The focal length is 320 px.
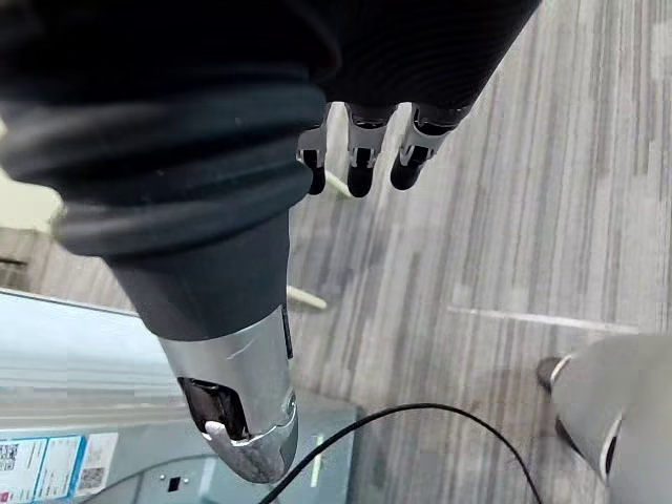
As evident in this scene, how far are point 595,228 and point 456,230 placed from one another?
256 millimetres

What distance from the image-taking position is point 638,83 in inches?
24.44

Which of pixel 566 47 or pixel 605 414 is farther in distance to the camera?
pixel 566 47

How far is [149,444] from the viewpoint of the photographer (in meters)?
0.39

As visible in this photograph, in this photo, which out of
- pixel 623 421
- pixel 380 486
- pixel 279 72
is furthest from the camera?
pixel 380 486

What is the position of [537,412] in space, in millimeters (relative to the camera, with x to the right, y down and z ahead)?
(373, 264, 564)

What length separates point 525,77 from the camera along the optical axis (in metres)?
0.77

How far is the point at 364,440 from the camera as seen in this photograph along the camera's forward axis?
2.410ft

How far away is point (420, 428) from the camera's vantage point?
0.67 metres

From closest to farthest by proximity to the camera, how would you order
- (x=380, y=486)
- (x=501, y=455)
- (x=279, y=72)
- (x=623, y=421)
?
(x=279, y=72) < (x=623, y=421) < (x=501, y=455) < (x=380, y=486)

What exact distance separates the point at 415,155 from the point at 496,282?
60.2 cm

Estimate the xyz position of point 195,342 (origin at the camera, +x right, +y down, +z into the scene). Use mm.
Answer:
(-27, 16, 65)

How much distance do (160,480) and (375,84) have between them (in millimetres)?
501

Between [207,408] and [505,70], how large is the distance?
3.360 feet

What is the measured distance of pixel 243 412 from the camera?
7.8cm

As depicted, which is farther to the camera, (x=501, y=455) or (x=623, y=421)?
(x=501, y=455)

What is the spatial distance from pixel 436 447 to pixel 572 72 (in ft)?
2.85

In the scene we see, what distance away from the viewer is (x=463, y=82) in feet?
0.29

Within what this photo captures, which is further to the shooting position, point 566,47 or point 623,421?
point 566,47

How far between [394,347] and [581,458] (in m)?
0.38

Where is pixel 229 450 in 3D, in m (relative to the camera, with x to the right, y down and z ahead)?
(-0.027, 0.051, 0.087)

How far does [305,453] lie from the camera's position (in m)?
0.59

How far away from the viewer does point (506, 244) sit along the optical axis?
0.68 meters
